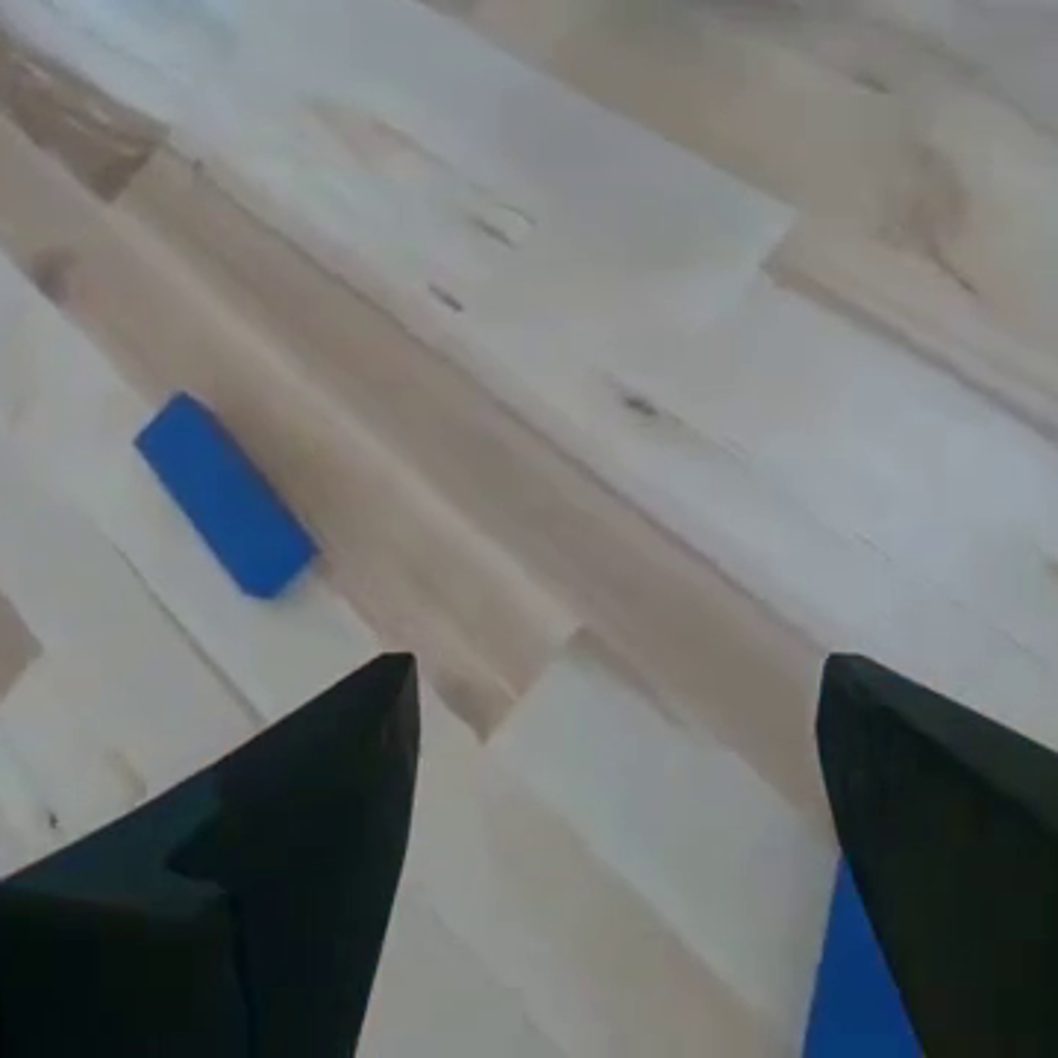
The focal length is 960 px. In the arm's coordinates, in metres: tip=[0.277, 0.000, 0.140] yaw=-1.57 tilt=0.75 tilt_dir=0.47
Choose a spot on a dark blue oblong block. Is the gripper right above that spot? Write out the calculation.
Dark blue oblong block: pixel (260, 542)
Spot straight below the gripper: (809, 772)
Offset right in the picture ≈ -0.158 m
Offset up in the picture ≈ 0.072 m
Picture right, in the arm's axes = (cos(yaw), sin(yaw)) = (cos(-1.57), sin(-1.57)) = (0.001, -1.000)
Picture up, in the arm's axes = (-sin(yaw), cos(yaw)) = (1.000, 0.001)
Move = offset right · picture right + offset up · picture up = -0.158 · (0.001, -1.000) + 0.072 · (1.000, 0.001) = (0.072, 0.158) m
Target = tip + move = (0.277, 0.000) + (0.072, 0.158) = (0.349, 0.158) m
Length of the move = √(0.072² + 0.158²) = 0.174 m
Lined up (within 0.02 m)? 0.174 ≥ 0.02, so no
